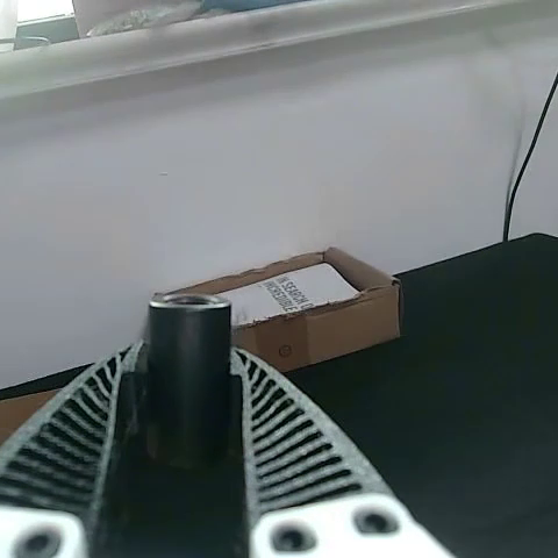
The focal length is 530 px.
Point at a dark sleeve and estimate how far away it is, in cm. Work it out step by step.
Pixel: (187, 377)
Opposite edges: (188, 294), (188, 467)
Size in pixels = 467 - 294 = 173 px
True size: about 4.1 cm
Distance = focal length * true size / size in pixels = 530 * 4.1 / 173 = 12.6 cm
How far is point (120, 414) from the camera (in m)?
0.109
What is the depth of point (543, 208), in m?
0.579
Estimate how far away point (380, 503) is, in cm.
8.0
